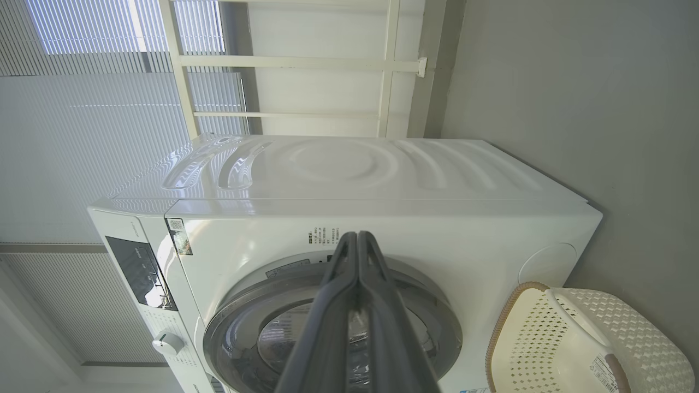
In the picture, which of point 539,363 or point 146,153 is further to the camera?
point 146,153

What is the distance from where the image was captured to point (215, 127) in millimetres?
1096

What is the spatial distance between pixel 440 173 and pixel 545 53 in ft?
1.154

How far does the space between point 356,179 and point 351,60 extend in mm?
681

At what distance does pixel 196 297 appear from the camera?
0.432 meters

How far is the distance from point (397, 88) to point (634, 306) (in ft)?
3.230

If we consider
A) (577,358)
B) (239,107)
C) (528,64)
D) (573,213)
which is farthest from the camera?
(239,107)

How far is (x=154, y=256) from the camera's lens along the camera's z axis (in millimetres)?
394

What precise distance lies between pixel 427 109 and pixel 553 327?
30.09 inches

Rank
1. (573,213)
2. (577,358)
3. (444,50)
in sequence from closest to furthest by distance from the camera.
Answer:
1. (573,213)
2. (577,358)
3. (444,50)

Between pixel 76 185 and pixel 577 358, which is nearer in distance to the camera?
pixel 577 358

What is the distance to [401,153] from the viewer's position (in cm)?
59.6

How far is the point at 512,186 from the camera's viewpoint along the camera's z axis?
47.5 centimetres

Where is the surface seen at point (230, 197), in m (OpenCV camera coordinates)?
(-0.182, -0.001, 0.406)

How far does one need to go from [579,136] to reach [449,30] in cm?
60.2

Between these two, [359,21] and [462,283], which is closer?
[462,283]

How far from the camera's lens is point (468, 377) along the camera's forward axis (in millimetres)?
602

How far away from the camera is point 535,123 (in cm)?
57.2

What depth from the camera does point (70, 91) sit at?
103.2 cm

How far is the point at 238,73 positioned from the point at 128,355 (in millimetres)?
2068

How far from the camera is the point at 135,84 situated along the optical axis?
1.040 m

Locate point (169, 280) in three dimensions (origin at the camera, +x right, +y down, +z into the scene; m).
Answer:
(-0.286, 0.131, 0.416)

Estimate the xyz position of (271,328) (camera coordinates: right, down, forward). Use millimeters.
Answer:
(-137, 229, 466)
